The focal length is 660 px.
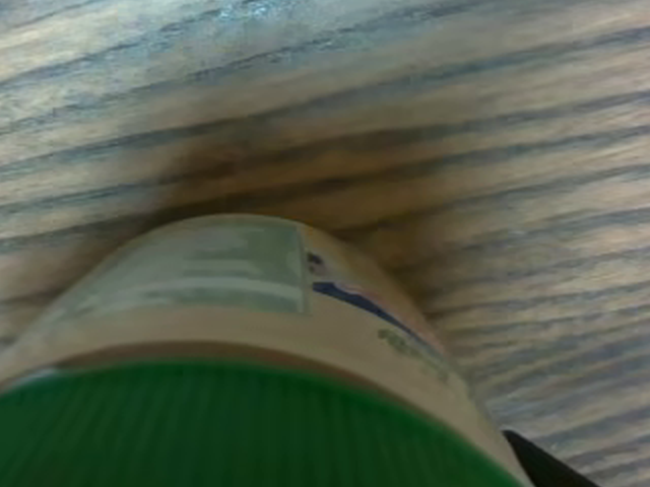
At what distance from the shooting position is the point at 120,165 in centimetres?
10.4

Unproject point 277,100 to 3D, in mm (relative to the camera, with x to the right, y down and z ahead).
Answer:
(-8, -23, 103)

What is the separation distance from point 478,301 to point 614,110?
3.6cm

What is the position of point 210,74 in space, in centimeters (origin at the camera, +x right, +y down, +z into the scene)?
(-1.8, -2.7, 10.2)

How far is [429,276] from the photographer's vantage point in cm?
11.2

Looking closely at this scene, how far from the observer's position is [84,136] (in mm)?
102

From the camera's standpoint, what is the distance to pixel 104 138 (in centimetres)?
10.3

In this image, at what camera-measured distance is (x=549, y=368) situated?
11.7cm

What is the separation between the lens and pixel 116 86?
0.331ft

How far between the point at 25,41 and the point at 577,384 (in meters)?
0.107

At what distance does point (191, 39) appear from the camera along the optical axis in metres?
0.100

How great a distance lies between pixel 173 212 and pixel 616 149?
0.071 meters

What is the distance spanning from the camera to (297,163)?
0.106 meters

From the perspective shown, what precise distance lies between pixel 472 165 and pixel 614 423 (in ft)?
0.169

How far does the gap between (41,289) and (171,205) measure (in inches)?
1.06

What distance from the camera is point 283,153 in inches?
4.15

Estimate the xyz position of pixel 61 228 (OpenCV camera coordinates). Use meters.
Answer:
(-0.044, -0.003, 0.105)

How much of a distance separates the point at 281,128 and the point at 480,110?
3.1cm
